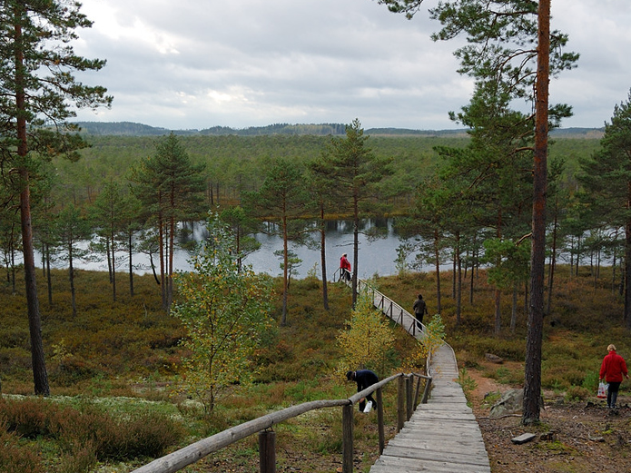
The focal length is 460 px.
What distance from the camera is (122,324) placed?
91.1ft

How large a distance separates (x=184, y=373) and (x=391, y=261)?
142 ft

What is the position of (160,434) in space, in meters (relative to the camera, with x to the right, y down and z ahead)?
(-2.13, 2.72, 6.15)

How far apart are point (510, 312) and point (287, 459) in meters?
25.5

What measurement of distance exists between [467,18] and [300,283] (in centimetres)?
3216

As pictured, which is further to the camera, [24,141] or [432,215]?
[432,215]

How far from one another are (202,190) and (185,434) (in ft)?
79.9

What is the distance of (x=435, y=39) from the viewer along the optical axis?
10101mm

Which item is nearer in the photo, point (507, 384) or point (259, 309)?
point (259, 309)

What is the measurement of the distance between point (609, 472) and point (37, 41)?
1511 cm

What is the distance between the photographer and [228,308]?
9736mm

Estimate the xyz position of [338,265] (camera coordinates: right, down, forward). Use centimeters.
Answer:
(234, 312, 4935)

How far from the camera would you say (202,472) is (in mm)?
5226

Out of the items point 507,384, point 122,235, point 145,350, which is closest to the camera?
point 507,384

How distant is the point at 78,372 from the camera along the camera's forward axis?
19.2 m

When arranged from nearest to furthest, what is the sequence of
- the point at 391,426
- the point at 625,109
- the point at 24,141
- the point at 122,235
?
1. the point at 391,426
2. the point at 24,141
3. the point at 625,109
4. the point at 122,235

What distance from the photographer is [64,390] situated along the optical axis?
14.6m

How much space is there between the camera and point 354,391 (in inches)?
594

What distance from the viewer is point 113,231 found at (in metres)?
34.3

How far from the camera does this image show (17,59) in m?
11.5

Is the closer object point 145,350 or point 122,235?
point 145,350

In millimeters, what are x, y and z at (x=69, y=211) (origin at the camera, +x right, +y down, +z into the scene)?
(-17811, -1832, 31949)

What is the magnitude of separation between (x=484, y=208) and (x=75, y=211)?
2730 centimetres
